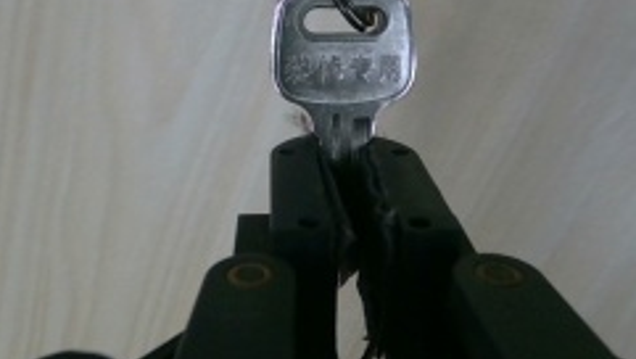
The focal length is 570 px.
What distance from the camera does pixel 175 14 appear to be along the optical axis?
179 millimetres

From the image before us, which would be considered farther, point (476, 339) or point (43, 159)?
point (43, 159)

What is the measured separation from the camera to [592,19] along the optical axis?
160 mm

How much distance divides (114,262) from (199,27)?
0.100 meters

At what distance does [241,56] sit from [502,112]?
83 mm

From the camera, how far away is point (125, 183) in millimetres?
206

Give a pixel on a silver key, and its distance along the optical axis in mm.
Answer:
[341, 64], 88 mm

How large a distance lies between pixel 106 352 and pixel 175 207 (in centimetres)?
8.2

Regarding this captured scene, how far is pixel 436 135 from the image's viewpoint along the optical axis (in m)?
0.179

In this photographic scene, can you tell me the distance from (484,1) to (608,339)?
0.117m

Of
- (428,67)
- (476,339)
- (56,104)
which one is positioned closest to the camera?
(476,339)

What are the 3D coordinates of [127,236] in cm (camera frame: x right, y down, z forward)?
(-7.2, 2.1, 21.5)

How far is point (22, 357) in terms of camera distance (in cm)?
25.4

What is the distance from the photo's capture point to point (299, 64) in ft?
0.288

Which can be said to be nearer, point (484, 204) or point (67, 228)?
point (484, 204)

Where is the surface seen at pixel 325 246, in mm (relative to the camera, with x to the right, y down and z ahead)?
(1, 9, 77)

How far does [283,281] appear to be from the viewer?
0.228ft

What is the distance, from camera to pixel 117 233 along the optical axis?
21.6 centimetres
